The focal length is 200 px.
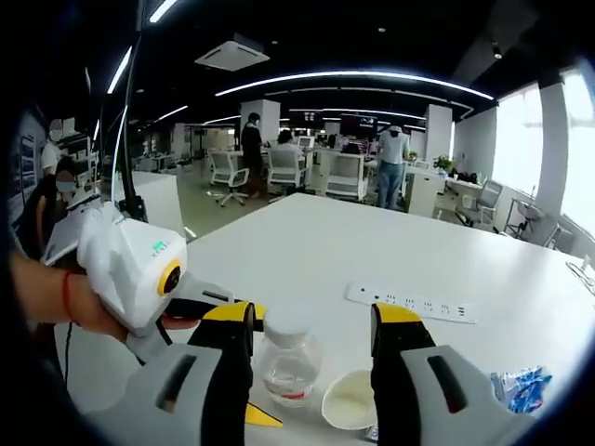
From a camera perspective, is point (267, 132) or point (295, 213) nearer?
point (295, 213)

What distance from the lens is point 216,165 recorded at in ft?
9.313

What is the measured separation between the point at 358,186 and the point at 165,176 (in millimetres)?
2192

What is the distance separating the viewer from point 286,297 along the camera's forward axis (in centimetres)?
34.2

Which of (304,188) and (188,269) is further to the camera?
(304,188)

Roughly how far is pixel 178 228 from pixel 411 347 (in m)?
2.091

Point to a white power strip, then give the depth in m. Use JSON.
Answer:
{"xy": [414, 304], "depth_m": 0.316}

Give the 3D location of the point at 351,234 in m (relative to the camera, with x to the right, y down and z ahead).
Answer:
(0.138, 0.057, 0.598)

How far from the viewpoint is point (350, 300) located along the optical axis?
339mm

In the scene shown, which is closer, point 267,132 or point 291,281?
point 291,281

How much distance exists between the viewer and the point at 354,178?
2374mm

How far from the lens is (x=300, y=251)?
19.63 inches

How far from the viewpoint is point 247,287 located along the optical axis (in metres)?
0.359

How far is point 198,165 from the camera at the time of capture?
180.31 inches

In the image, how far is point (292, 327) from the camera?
10.0 centimetres

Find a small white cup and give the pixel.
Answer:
[349,400]

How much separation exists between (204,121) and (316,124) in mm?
3514

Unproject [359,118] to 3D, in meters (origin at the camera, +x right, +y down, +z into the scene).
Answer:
(0.838, -1.584, 2.822)

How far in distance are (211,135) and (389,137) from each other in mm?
4794

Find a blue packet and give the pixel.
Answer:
[516,386]
